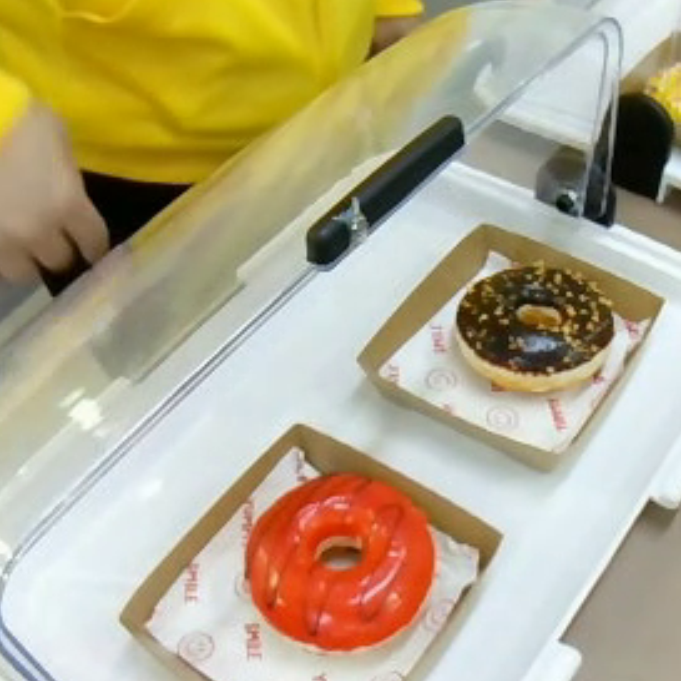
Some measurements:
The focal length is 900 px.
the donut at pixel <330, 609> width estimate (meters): 0.089
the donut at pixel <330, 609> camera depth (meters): 0.405
